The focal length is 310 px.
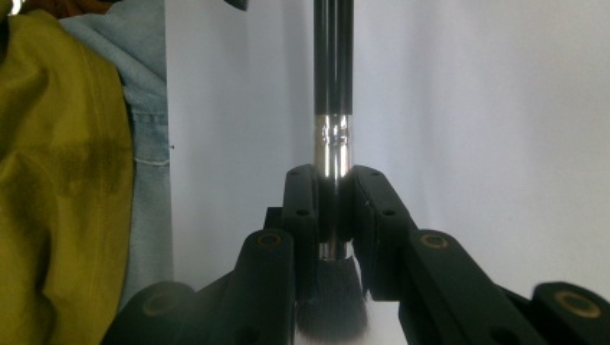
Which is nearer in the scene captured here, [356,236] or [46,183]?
[356,236]

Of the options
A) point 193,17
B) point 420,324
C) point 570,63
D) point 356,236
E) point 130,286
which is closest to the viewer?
point 420,324

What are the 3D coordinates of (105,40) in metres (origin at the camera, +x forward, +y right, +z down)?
(0.255, -0.163, -0.108)

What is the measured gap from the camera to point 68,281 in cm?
21.2

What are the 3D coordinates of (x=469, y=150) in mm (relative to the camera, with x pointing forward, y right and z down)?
(160, 85, -11)

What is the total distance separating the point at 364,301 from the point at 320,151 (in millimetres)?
43

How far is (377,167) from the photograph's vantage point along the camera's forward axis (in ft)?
0.544

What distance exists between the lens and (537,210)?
0.155 m

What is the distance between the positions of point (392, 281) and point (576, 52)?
0.539 feet

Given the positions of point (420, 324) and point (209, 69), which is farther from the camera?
point (209, 69)

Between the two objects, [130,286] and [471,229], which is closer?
[471,229]

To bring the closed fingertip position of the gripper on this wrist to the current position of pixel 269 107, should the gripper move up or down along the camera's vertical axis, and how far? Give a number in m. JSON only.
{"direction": "up", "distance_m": 0.042}

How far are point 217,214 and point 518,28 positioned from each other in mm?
187

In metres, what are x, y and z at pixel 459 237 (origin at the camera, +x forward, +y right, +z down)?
(0.159, 0.080, 0.034)

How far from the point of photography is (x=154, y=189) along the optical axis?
23.7 cm

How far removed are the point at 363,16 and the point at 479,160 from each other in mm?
98

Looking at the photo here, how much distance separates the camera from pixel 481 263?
0.158m

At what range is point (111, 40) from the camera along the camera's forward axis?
263 mm

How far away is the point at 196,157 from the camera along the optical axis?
17.8 cm

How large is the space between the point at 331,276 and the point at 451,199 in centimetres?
10.1

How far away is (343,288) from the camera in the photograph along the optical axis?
8.5cm

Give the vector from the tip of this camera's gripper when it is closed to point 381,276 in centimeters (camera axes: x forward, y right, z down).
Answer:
(-3.8, 1.0, 1.9)

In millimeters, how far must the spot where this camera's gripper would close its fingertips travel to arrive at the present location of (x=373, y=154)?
63

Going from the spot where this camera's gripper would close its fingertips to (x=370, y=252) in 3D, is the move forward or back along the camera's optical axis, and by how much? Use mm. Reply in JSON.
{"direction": "back", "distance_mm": 35}

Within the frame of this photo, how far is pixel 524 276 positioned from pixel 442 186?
6.0 cm

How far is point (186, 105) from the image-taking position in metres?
0.179

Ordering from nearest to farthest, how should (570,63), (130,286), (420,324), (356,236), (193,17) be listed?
(420,324)
(356,236)
(570,63)
(193,17)
(130,286)
